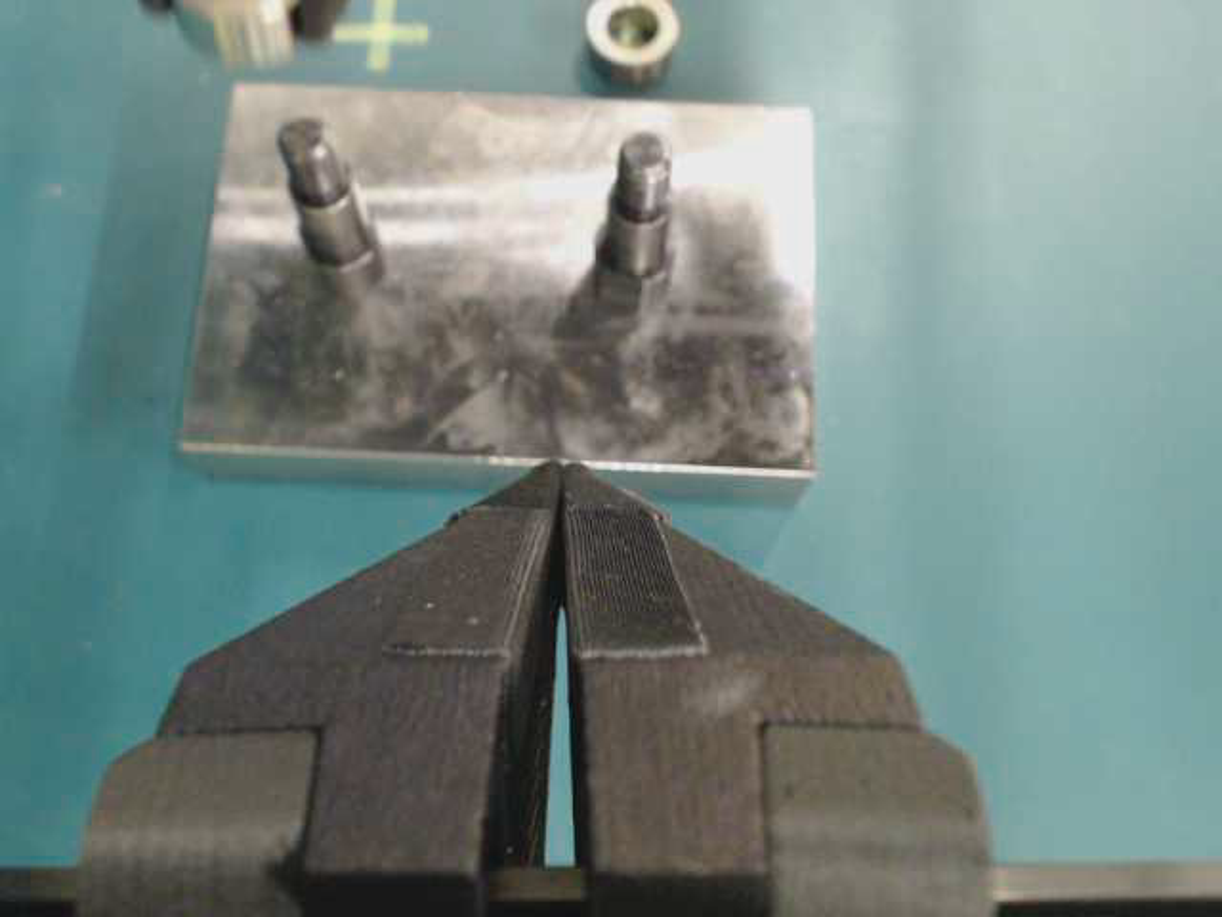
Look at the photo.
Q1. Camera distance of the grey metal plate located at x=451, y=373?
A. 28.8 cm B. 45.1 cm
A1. A.

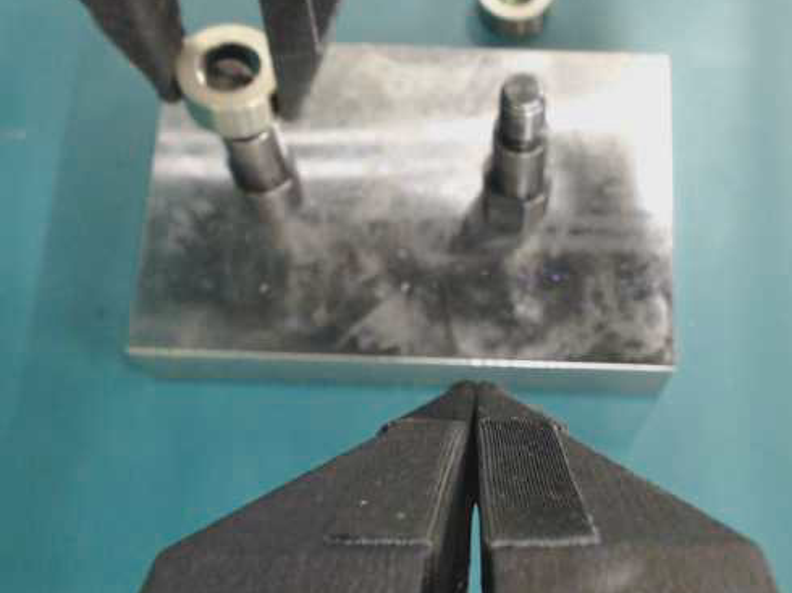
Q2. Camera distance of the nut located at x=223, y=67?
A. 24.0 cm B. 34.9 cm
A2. A.

